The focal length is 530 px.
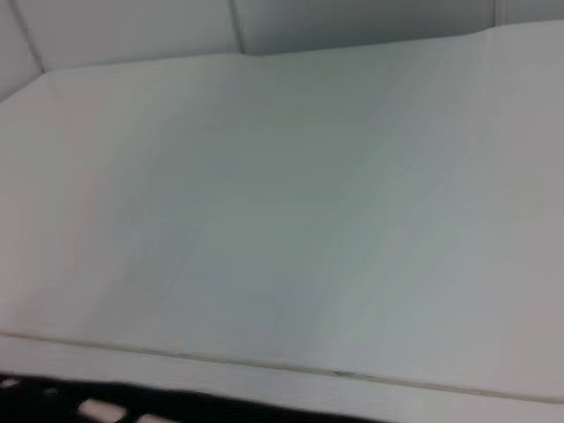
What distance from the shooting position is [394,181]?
0.490 metres

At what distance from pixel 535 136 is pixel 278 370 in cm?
33.4

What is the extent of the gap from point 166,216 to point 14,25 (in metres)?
0.636

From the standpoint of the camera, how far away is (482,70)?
2.086 feet

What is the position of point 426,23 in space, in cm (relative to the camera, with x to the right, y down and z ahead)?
(18.6, -25.5, 72.2)

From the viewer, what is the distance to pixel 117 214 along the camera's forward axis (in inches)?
21.42

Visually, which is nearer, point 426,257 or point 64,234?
point 426,257

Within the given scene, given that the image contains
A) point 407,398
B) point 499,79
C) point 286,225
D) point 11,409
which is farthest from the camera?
point 499,79

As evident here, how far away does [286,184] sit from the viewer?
52.3 cm

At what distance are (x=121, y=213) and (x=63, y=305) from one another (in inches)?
4.92

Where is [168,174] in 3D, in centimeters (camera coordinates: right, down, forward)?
(-13.0, -4.2, 58.8)

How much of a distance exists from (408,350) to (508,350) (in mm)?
58

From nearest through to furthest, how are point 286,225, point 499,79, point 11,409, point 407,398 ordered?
1. point 407,398
2. point 11,409
3. point 286,225
4. point 499,79

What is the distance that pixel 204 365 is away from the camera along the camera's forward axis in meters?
0.362

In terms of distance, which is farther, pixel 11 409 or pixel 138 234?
pixel 138 234

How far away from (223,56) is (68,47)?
0.302 metres

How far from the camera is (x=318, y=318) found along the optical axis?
0.375 metres

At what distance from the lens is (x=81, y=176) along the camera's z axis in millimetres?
628

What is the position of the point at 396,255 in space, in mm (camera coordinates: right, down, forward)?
(84, 32, 411)

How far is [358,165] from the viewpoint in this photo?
1.721 feet

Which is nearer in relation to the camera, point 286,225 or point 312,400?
point 312,400

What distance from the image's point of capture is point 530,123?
1.714 feet

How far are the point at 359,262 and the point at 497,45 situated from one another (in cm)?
42.3
